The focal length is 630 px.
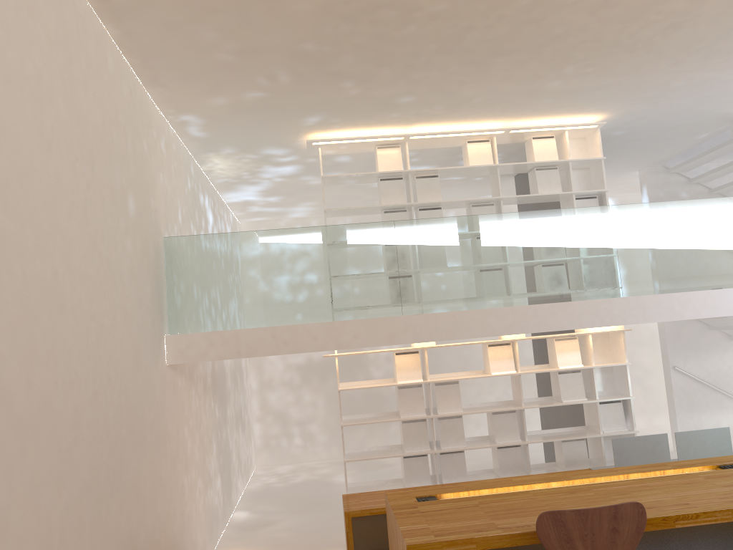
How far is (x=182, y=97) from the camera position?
4.98 meters

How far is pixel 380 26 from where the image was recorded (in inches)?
166

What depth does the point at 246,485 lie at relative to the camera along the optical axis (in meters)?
8.71

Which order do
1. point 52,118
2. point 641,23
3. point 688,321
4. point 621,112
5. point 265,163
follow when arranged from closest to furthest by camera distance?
1. point 52,118
2. point 641,23
3. point 621,112
4. point 265,163
5. point 688,321

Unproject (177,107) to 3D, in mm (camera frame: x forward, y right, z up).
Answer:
(5172, -1543, 1362)

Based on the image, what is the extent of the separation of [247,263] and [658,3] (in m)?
3.45

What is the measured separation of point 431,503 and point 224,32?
315cm

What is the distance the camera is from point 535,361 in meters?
8.39

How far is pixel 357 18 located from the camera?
411 centimetres

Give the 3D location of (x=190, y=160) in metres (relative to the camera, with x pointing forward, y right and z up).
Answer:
(6.42, -1.78, 1.16)

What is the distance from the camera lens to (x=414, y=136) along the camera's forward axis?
6207mm

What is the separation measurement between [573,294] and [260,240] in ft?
8.40

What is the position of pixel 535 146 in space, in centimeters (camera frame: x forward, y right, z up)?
(648, 173, 131)

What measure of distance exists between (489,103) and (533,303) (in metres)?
1.87

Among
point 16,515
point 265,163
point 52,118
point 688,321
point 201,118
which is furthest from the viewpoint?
point 688,321

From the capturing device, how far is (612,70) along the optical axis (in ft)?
17.0

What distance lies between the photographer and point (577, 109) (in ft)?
19.9

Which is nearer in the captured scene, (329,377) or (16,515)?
(16,515)

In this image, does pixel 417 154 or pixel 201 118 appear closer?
pixel 201 118

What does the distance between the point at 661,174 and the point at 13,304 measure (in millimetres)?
8503

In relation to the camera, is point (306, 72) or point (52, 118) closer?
point (52, 118)

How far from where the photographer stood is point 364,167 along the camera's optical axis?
755 centimetres

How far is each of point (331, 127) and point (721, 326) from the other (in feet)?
19.2
